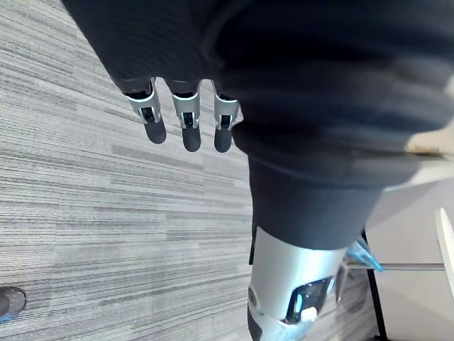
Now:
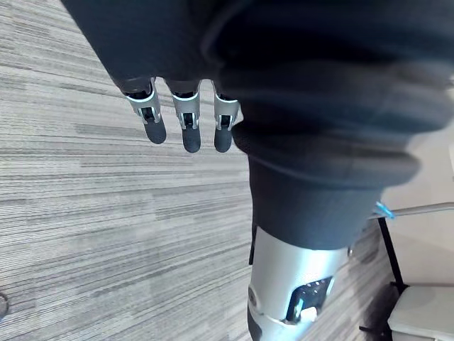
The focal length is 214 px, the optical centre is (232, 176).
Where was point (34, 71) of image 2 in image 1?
[86, 95]
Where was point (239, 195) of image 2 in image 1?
[241, 228]
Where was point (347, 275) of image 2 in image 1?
[334, 322]
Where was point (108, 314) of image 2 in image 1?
[111, 324]
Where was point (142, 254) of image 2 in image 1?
[148, 271]
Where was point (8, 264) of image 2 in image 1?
[32, 262]
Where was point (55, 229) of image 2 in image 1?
[78, 236]
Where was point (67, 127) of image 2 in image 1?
[105, 146]
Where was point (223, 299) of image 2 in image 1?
[214, 328]
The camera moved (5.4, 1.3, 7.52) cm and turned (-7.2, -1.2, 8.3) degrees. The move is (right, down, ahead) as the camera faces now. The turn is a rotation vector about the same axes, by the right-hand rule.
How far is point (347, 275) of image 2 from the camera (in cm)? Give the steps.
Match in image 1: (334, 322)
Lens distortion: small
With the camera's turn undone = (334, 322) rotated by (7.2, 1.2, -8.3) degrees = (349, 272)
Shift in y = 272 − 275 = -3 px, too small to triangulate
Estimated depth ≈ 122.7 cm
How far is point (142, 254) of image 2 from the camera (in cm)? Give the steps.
Match in image 1: (148, 271)
Lens distortion: small
With the camera's turn undone = (148, 271) rotated by (7.2, 1.2, -8.3) degrees = (169, 250)
Shift in x = 169 − 142 = 27 px
Pixels from centre = 169 − 232 = -63 px
Depth = (focal length × move right − pixels from centre × move ahead) ÷ shift = (214 × 5.4 − (-63) × 7.52) ÷ 27 = (1155.6 − (-473.76)) ÷ 27 = 1629.36 ÷ 27 = 60.3 cm
